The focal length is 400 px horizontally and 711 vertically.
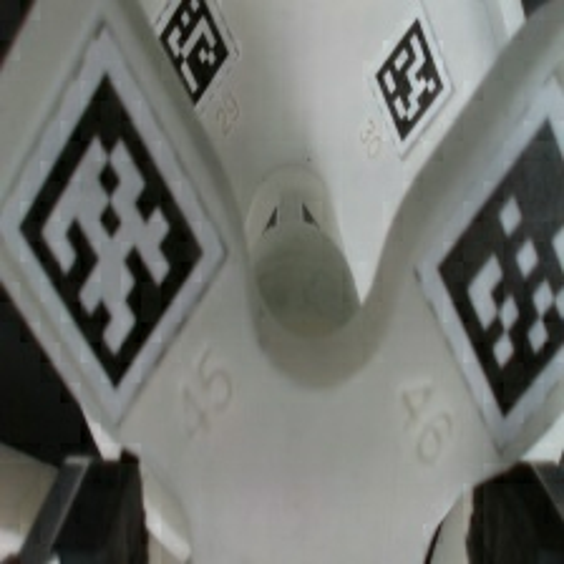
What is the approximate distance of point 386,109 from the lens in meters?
0.167

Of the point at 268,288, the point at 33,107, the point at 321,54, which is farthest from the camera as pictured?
the point at 321,54

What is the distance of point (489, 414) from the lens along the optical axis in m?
0.064

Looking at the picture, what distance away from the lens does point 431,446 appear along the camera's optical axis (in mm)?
62

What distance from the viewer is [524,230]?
0.061 m

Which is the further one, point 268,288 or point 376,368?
point 268,288

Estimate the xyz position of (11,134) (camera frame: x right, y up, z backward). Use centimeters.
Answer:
(-3.6, 1.1, -5.2)

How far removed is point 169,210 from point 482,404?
0.052 metres

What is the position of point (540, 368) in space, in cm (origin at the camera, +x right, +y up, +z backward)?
(4.2, -0.8, -6.6)

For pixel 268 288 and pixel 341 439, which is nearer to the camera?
pixel 341 439

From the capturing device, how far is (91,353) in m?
0.062

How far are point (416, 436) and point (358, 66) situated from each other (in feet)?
0.393

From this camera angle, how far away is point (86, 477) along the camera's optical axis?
0.073 meters

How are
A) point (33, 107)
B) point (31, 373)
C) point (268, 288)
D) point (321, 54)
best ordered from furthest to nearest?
point (31, 373)
point (321, 54)
point (268, 288)
point (33, 107)

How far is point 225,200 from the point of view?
0.200ft

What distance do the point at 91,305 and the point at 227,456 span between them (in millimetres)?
25

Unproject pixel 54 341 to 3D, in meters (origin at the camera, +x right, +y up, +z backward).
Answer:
(-0.037, -0.006, -0.064)

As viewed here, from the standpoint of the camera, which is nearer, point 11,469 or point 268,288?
point 268,288

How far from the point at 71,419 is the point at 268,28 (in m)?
0.142

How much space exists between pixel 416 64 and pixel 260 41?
0.210 ft

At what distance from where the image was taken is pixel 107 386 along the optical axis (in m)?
0.060

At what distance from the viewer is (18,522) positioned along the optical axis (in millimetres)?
182
